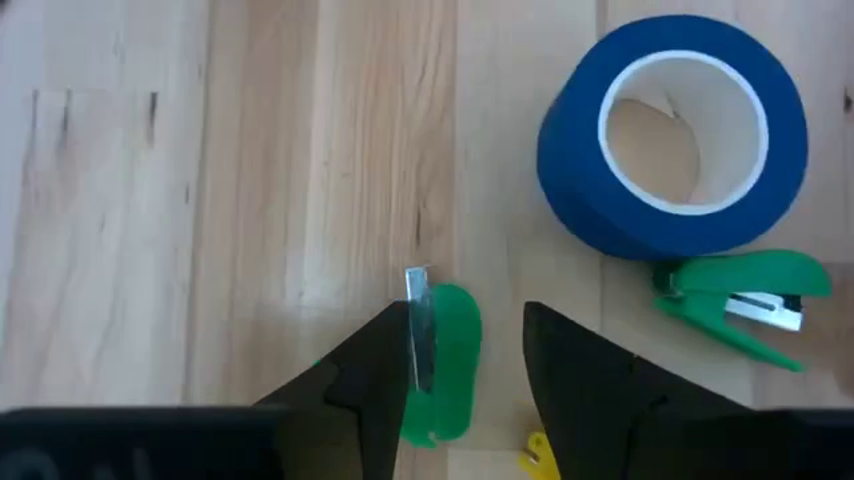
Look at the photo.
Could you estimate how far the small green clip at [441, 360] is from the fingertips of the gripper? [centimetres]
1.2 centimetres
